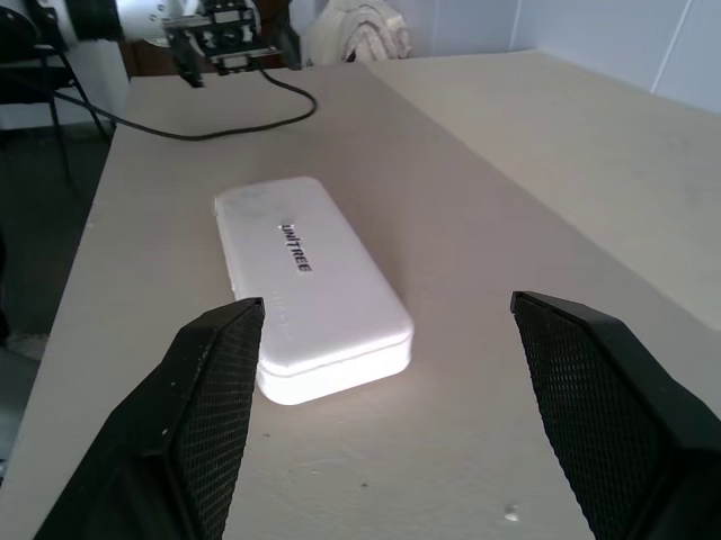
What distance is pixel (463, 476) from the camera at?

Approx. 202 mm

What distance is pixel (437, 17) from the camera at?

Approx. 1074 mm

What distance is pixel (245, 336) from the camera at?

Approx. 90 mm

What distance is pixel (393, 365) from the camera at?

Approx. 241 mm

